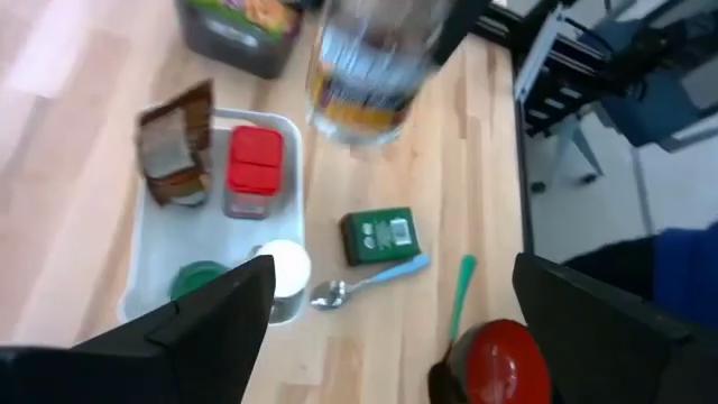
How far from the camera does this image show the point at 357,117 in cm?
11.9

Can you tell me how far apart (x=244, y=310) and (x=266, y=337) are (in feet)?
1.00

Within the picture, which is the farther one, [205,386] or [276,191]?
[276,191]

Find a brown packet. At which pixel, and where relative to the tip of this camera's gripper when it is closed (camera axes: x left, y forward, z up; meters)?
(174, 152), offset (0.175, 0.209, 0.066)

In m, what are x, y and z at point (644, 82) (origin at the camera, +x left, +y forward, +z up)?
(-0.545, 0.694, 0.238)

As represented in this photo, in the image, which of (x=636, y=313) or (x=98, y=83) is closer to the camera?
(x=636, y=313)

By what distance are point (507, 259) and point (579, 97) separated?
44.8cm

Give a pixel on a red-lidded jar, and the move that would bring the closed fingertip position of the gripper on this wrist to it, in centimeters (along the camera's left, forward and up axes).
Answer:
[255,168], offset (10.4, 20.9, 5.1)

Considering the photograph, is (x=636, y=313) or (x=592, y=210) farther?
(x=592, y=210)

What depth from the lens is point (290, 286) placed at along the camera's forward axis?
27.6 cm

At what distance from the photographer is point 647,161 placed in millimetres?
2210

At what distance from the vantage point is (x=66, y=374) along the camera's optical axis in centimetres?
4.1

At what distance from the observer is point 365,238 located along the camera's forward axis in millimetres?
401

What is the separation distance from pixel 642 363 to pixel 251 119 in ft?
1.11

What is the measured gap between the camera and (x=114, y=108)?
0.38 m

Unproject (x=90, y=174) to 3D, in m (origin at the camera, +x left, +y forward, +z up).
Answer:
(0.263, 0.348, 0.030)

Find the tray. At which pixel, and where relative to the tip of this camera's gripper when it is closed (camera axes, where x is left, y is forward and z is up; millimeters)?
(192, 242), offset (179, 250, -18)

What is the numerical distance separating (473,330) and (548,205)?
1618 mm

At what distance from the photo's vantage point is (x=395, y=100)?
11.6cm

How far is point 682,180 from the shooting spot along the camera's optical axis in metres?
2.28
